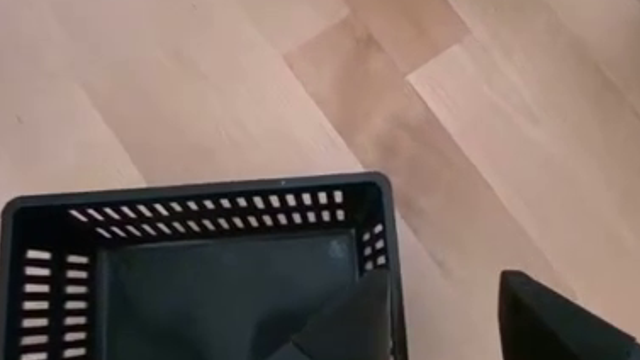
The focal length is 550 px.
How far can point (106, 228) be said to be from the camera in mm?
267

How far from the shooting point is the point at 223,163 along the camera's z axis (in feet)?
0.983

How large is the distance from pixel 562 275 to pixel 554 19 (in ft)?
0.490

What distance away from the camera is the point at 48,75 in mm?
317

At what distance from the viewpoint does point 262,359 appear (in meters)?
0.272

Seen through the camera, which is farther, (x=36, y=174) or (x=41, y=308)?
(x=36, y=174)

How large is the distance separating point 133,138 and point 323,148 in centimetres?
9.9

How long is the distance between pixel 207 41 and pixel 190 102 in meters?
0.036

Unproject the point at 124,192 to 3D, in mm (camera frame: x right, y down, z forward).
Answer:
(-78, 6, 239)

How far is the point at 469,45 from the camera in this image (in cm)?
30.8

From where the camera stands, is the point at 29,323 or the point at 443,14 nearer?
the point at 29,323

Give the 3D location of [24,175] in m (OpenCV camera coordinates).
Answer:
(-0.148, -0.002, 0.304)

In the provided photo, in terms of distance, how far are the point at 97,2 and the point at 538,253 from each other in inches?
10.90

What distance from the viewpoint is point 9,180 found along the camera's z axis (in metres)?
0.303

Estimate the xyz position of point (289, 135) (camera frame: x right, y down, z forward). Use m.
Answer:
(-0.015, -0.024, 0.301)

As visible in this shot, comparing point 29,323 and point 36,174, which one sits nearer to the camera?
point 29,323

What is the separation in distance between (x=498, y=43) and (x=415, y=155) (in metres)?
0.084

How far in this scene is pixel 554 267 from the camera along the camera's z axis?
0.904 ft

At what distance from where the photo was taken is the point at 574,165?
0.288m

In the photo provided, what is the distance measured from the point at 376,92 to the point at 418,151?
4.1cm

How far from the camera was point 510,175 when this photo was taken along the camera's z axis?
0.948ft
